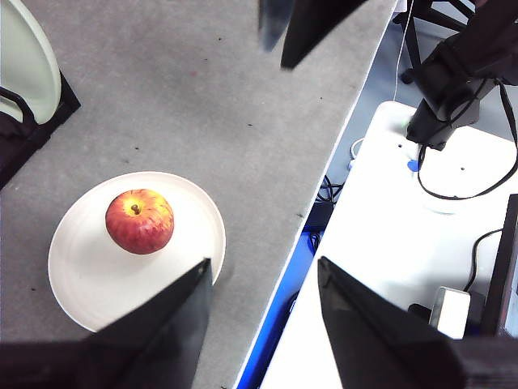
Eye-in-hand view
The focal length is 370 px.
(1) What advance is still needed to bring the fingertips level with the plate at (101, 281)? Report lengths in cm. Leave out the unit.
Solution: 25.2
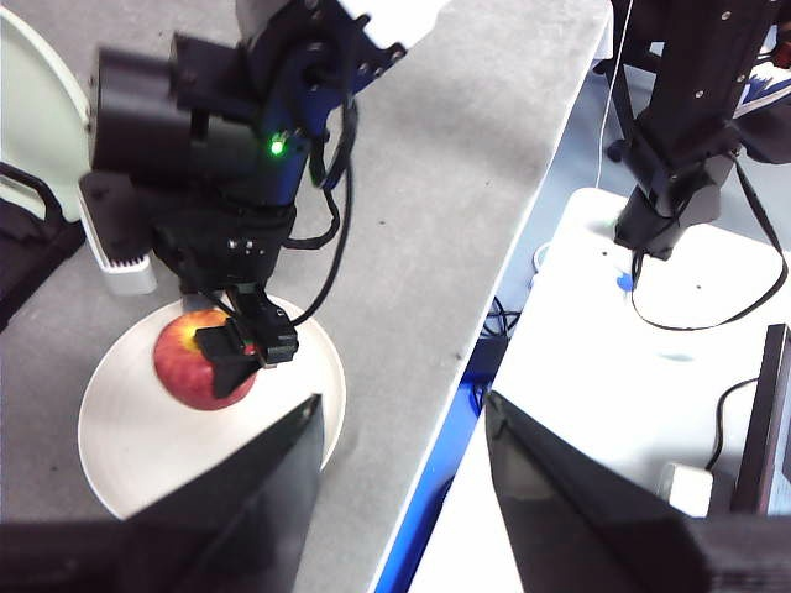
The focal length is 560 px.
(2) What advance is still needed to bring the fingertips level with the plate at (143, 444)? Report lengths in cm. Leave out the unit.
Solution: 25.5
